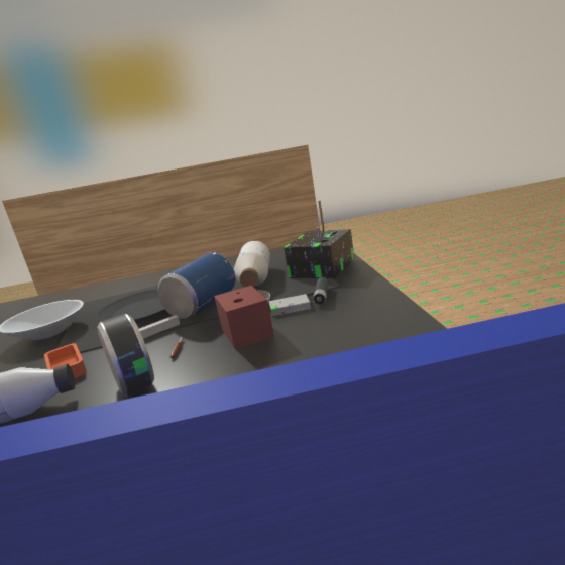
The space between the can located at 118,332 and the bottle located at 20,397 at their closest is 0.04 meters.
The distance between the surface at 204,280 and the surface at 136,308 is 0.16 meters.
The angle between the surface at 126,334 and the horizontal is 41°.
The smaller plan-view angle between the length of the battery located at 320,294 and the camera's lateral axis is 81°.
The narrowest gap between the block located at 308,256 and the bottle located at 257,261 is 0.03 meters.
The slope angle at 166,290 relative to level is 90°.
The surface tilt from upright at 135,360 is 9°.
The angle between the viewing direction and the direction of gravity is 71°.
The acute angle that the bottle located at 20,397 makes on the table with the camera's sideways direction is 20°.
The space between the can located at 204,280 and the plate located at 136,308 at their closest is 0.01 meters.
